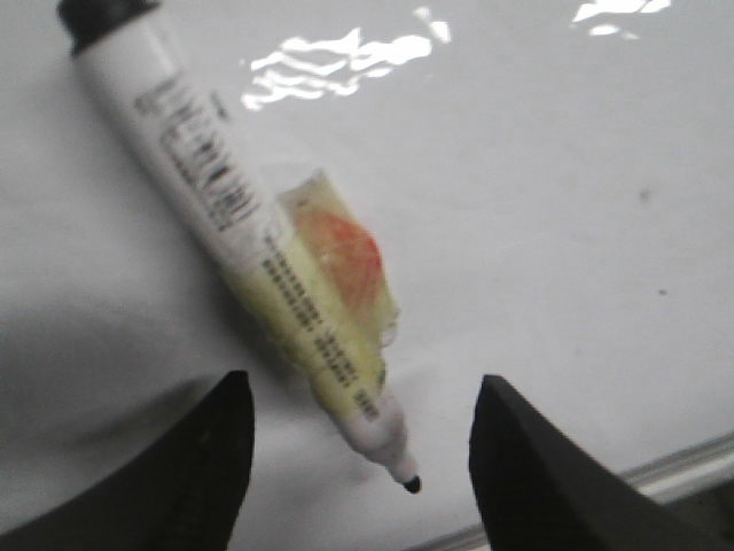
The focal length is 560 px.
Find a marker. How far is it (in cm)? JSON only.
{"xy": [129, 56], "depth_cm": 8.9}
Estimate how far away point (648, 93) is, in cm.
14.6
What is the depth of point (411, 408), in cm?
16.6
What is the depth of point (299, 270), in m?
0.116
